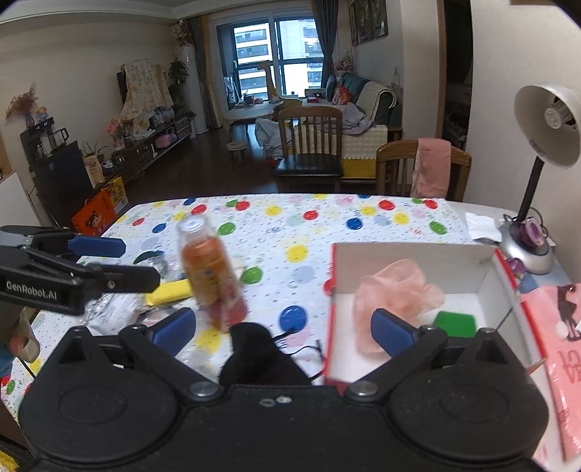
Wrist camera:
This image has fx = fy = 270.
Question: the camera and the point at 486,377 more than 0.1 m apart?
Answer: No.

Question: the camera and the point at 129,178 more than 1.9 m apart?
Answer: Yes.

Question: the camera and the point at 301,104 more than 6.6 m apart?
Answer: No.

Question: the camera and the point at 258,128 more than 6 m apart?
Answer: No.

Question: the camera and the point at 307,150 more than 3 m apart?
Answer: No.

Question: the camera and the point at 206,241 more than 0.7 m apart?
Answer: No.

